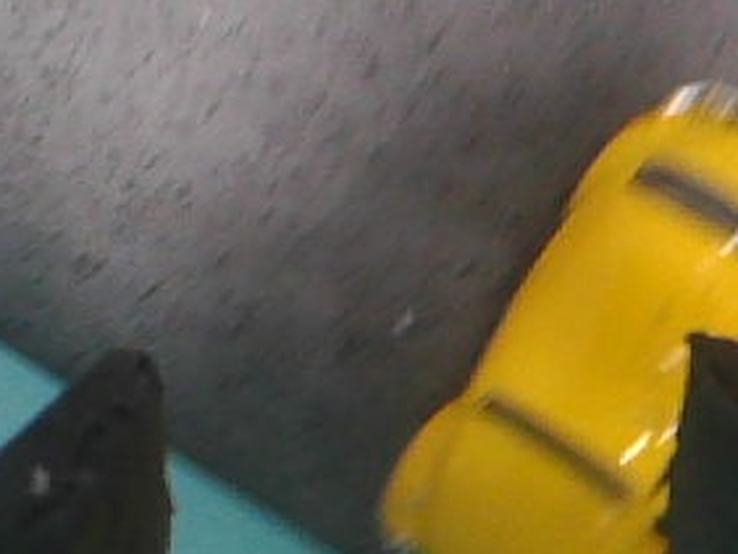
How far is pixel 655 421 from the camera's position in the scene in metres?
0.212

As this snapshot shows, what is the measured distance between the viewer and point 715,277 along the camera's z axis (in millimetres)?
214

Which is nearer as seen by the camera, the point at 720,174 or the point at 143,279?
the point at 720,174

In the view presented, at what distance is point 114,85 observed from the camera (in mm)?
286

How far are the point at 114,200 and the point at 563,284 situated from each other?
0.352ft

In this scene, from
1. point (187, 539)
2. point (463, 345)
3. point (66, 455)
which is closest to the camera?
point (66, 455)

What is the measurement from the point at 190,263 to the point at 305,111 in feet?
0.132

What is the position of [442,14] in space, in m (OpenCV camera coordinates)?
(0.015, -0.055, 0.268)

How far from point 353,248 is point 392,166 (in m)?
0.019

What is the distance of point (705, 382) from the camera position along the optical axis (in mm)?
107

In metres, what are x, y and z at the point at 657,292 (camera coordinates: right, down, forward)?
(0.048, 0.003, 0.215)

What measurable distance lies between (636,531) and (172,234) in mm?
117

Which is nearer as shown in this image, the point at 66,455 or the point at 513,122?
the point at 66,455

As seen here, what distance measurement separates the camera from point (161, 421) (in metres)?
0.115

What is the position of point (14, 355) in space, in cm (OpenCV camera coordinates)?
(-7.2, 1.6, 27.2)

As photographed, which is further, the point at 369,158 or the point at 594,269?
the point at 369,158

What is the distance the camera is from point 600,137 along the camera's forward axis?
256 millimetres

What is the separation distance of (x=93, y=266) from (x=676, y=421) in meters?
0.193

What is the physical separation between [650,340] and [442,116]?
0.074 meters

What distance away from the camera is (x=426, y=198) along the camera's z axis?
264 mm

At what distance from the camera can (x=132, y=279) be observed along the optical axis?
0.915 feet

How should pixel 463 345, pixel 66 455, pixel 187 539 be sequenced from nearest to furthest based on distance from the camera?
pixel 66 455, pixel 187 539, pixel 463 345

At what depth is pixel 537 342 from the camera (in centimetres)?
22.4
